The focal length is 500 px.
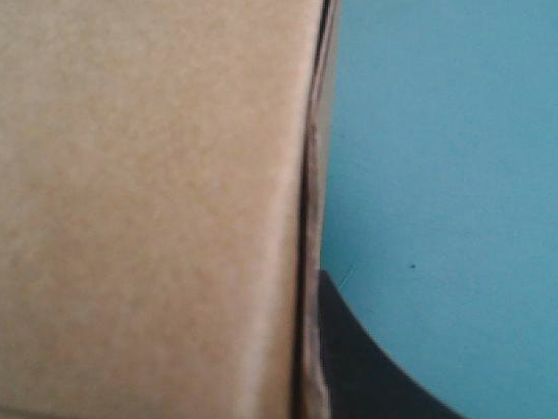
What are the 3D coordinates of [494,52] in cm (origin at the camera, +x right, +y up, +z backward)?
(13.3, 9.7, -30.7)

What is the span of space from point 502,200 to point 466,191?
0.021 m

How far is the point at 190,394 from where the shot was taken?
2.67 inches

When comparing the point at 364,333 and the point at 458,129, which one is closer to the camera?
the point at 364,333

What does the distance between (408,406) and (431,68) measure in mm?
276

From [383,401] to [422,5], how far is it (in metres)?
0.295

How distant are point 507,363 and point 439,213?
0.306 ft

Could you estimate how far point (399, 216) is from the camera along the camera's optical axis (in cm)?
30.7

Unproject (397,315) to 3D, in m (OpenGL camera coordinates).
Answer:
(0.070, -0.062, -0.305)

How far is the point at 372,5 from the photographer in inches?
12.34

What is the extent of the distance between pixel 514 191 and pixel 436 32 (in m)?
0.109

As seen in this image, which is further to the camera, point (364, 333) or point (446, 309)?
point (446, 309)

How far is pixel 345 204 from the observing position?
309mm

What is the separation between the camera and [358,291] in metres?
0.307

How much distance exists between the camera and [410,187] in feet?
1.007

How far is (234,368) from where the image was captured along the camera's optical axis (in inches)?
2.82

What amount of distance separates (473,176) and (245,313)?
0.855 feet

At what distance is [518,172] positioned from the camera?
11.93 inches

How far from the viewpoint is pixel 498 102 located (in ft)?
1.001

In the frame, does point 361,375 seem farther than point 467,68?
No

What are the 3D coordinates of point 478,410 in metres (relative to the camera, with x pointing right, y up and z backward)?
(0.115, -0.115, -0.301)
